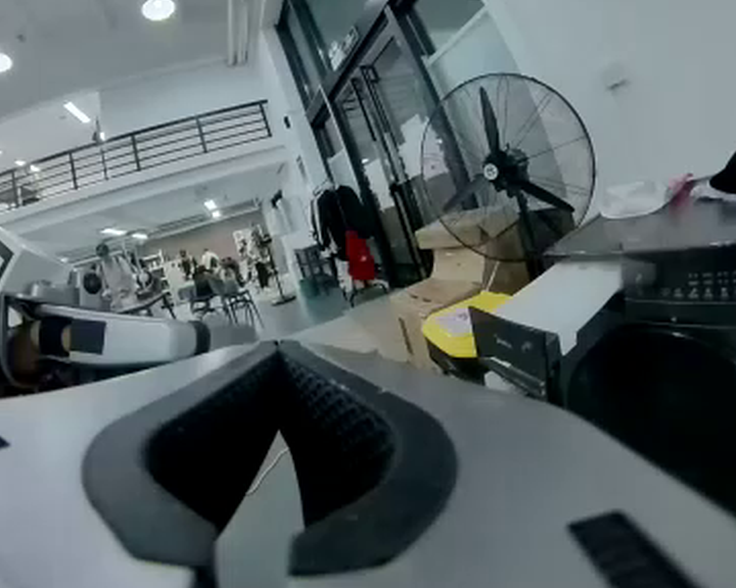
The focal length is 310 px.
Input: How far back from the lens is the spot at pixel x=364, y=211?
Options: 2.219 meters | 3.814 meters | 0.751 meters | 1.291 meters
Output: 3.814 meters
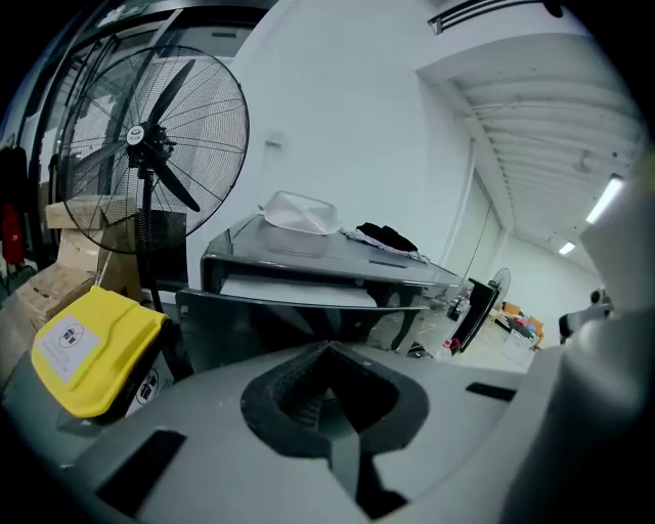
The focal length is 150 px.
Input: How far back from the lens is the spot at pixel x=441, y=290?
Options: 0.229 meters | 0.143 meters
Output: 0.229 meters
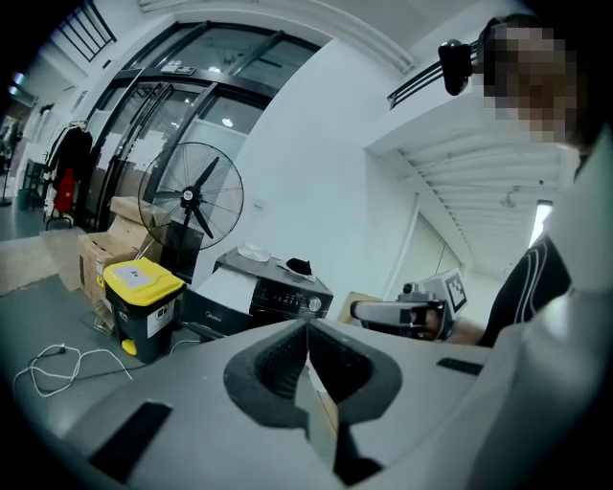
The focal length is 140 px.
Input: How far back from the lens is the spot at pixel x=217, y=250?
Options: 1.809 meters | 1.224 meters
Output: 1.224 meters
